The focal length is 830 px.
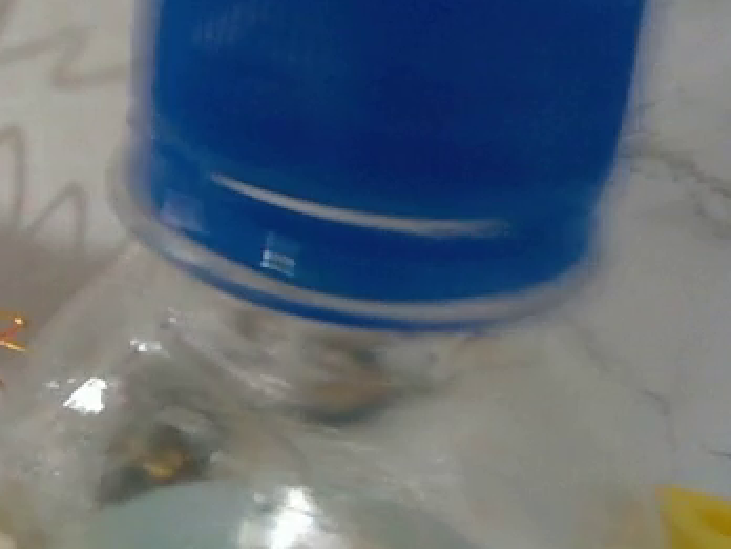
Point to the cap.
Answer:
[381,95]

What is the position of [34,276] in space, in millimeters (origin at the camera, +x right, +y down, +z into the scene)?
(-285, 2, 699)

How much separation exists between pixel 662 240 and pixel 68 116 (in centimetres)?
49.2

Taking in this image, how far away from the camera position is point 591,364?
16.45 inches

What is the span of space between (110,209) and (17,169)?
0.09 metres

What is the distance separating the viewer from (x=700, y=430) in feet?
1.17

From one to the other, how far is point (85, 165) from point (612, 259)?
1.507ft

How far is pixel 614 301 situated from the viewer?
17.01 inches

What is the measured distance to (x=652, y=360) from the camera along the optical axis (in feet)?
1.29

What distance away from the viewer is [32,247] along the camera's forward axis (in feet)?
2.27

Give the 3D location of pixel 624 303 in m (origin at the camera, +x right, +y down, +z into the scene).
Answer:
(0.130, 0.014, 0.427)

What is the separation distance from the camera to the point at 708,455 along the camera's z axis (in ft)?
1.14

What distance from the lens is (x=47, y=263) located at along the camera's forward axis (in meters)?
0.70

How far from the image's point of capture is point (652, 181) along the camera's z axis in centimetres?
46.6
